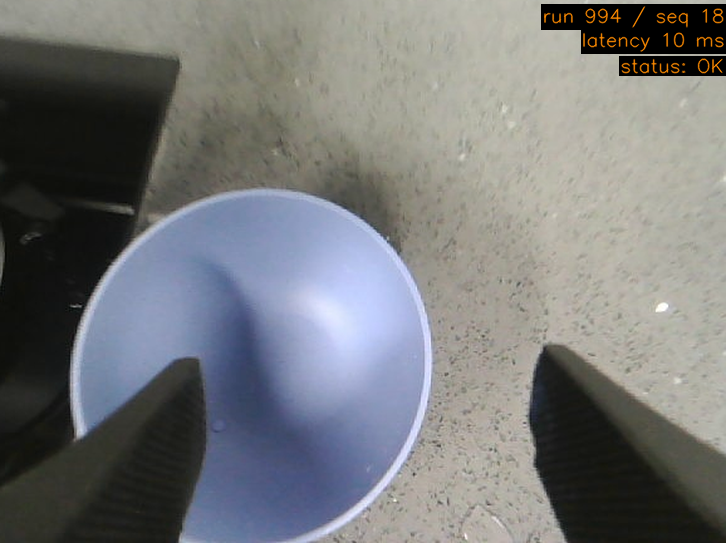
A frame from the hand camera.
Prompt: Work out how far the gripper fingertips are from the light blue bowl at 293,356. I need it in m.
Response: 0.208 m.

